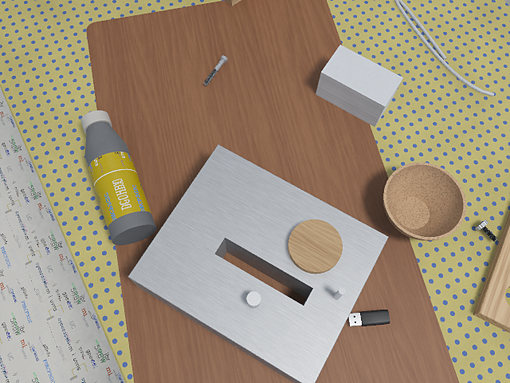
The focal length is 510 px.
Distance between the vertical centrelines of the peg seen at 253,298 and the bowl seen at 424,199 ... 8 in
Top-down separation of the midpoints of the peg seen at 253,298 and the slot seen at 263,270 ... 1 in
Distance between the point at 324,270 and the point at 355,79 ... 9 in
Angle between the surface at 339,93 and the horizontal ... 90 deg
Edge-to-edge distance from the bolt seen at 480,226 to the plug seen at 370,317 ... 5 in
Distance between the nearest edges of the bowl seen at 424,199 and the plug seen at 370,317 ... 3 in
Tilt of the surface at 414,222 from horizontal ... 0 deg
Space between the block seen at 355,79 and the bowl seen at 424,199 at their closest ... 3 in
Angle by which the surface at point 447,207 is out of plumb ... 30 deg
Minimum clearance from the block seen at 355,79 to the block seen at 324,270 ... 5 in
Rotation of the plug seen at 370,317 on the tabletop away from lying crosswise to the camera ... 5 deg
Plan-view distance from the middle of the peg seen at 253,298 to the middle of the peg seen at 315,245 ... 3 in
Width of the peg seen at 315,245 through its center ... 2 in
